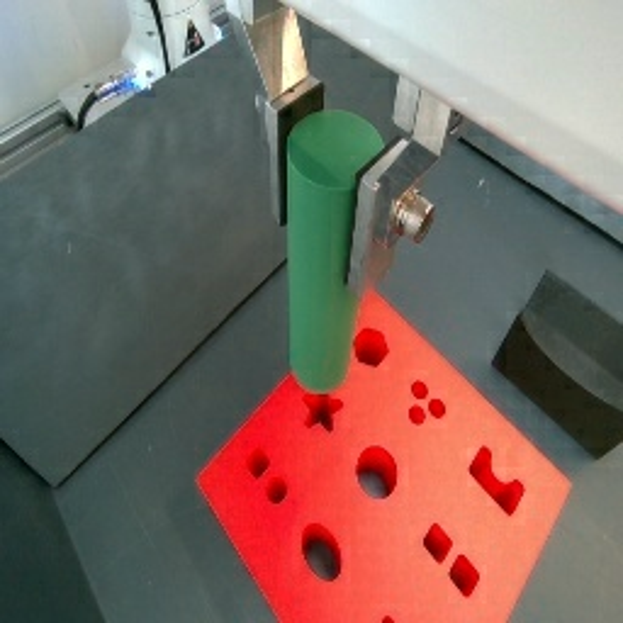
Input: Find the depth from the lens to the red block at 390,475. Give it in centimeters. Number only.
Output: 34.6
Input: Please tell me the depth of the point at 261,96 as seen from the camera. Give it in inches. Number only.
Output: 5.1
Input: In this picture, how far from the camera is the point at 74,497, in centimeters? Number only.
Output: 37.6
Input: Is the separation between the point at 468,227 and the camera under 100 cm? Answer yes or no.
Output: Yes.
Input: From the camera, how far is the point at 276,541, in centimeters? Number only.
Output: 30.6
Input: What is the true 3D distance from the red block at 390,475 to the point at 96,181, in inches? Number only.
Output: 13.9
